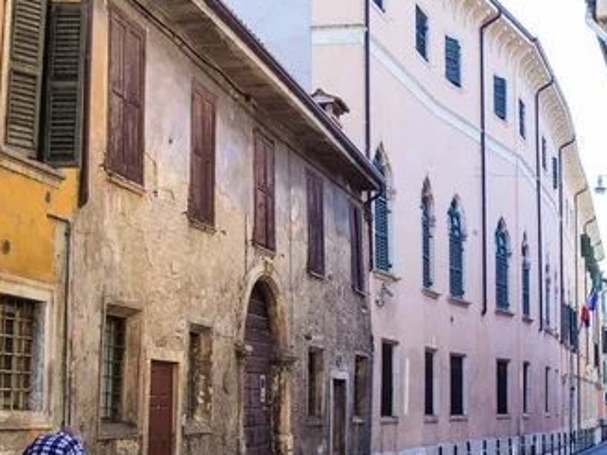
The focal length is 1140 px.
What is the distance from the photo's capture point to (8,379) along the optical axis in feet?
38.2

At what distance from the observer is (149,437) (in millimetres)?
14280

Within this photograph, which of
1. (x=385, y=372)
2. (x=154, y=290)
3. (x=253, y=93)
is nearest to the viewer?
(x=154, y=290)

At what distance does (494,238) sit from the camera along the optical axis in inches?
1445

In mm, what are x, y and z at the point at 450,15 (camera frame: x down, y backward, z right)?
(-6227, -33844, 4325)

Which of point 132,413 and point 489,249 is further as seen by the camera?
point 489,249

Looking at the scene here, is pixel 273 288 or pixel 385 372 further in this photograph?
pixel 385 372

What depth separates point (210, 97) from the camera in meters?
16.9

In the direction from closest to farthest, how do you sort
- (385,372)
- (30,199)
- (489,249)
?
(30,199) → (385,372) → (489,249)

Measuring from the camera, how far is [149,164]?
14638 millimetres

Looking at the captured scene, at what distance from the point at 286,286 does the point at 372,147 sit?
795 centimetres

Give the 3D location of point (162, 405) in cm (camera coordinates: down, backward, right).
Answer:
(230, -1480, -182)

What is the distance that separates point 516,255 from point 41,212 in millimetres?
28372

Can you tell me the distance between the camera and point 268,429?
19.3m

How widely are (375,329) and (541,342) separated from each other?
17891 mm

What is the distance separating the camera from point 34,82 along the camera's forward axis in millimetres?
12080

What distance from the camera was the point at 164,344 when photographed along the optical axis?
14735 millimetres

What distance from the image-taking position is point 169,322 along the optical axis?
49.0 ft

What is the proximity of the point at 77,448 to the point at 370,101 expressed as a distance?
59.3 ft

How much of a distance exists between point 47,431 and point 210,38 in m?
6.57

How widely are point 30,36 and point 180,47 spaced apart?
401cm

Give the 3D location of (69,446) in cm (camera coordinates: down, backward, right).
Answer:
(190, -998, -203)

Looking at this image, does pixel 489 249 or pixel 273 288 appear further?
pixel 489 249
